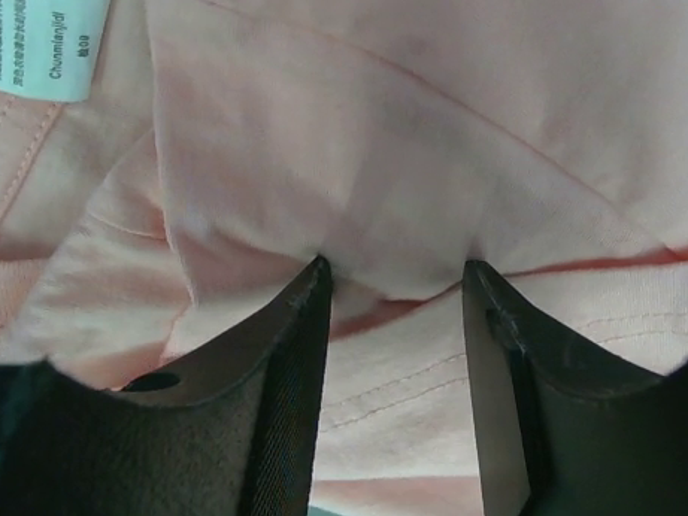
Q: Tell me the sideways offset of the pink cloth seen at (584, 66) relative to the end effector.
A: Right: 4.3 centimeters.
Q: How far in front of the tool tip does the pink cloth seen at (584, 66) sit along the approach axis, ignoring sideways offset?
A: 2.9 centimeters.
